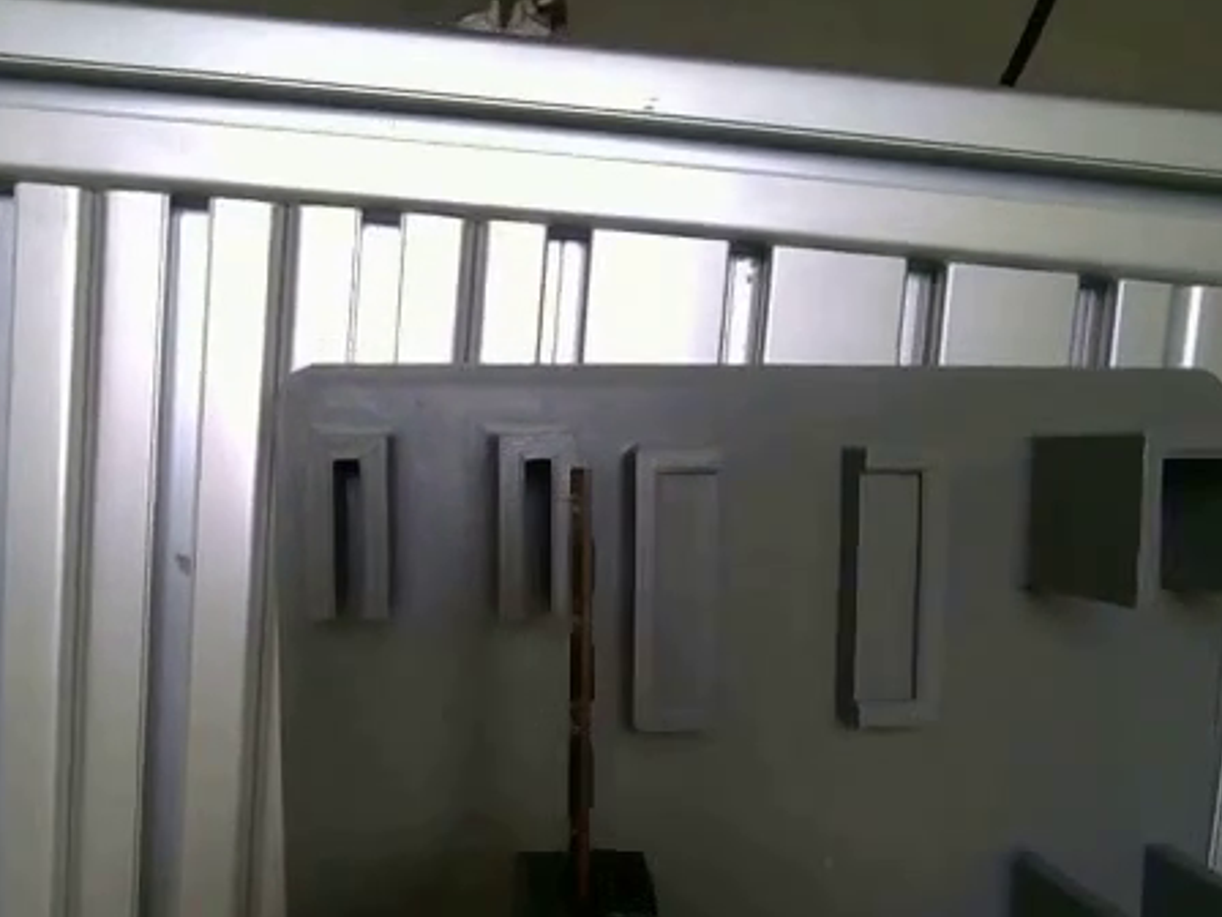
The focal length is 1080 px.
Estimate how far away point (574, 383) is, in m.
0.22
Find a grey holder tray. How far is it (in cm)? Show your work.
Location: (876, 683)
Edge pixels: (281, 646), (1216, 718)
Apparent span = √((1216 - 281)² + (718 - 646)²) = 938 px
Physical span ≈ 20.8 cm
Depth = focal length × physical span / apparent span = 1080 × 20.8 / 938 = 23.9 cm
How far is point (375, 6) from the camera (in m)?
1.01
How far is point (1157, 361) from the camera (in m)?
0.24
